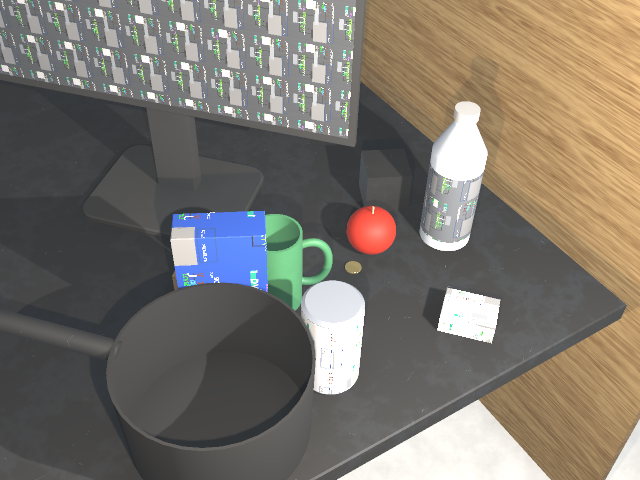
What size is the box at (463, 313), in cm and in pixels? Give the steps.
Physical size ~ 6.3 cm
Opposite edges: (442, 309), (496, 321)
Apparent size = sqrt((496 - 442)**2 + (321 - 309)**2) = 55 px
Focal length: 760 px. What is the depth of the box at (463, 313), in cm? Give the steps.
Distance = focal length * physical size / apparent size = 760 * 6.3 / 55 = 87.1 cm
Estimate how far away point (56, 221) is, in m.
1.035
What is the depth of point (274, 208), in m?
1.064
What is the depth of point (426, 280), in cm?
97.0
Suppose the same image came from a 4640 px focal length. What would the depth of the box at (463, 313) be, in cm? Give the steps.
Distance = focal length * physical size / apparent size = 4640 * 6.3 / 55 = 531.5 cm
